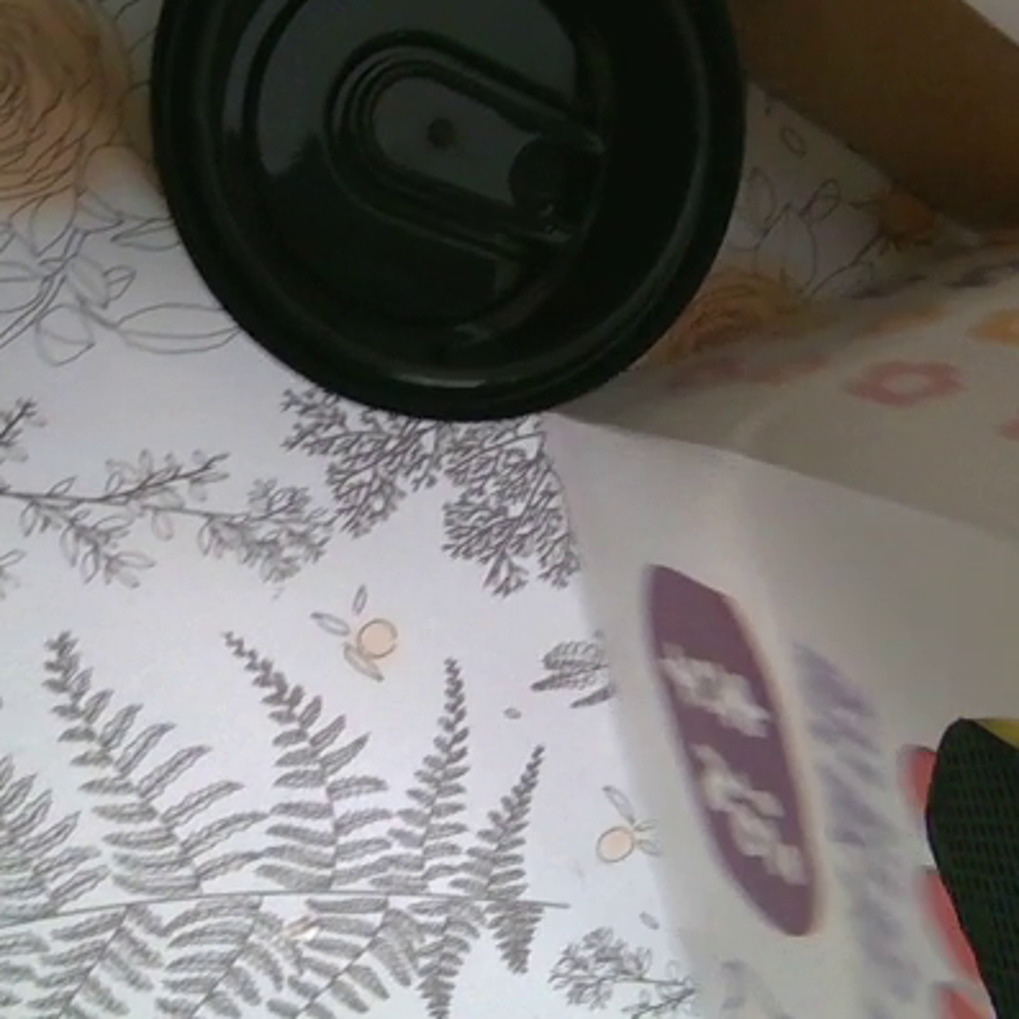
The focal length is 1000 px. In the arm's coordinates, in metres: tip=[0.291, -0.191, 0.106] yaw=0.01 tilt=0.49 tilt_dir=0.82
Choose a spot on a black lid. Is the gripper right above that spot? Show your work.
Black lid: at (450, 88)
Going straight down, the gripper lands at: (259, 549)
Offset right in the picture ≈ 0.030 m
Offset up in the picture ≈ 0.078 m
Picture right, in the arm's axes = (cos(yaw), sin(yaw)) = (cos(0.01), sin(0.01)) = (1.000, 0.010)
Picture up, in the arm's axes = (-sin(yaw), cos(yaw)) = (-0.010, 1.000)
Move = offset right × picture right + offset up × picture up = 0.030 × (1.000, 0.010) + 0.078 × (-0.010, 1.000) = (0.029, 0.078) m
Target = tip + move = (0.291, -0.191) + (0.029, 0.078) = (0.320, -0.113) m
Length of the move = √(0.029² + 0.078²) = 0.083 m
Lined up (within 0.02 m)? 0.083 ≥ 0.02, so no
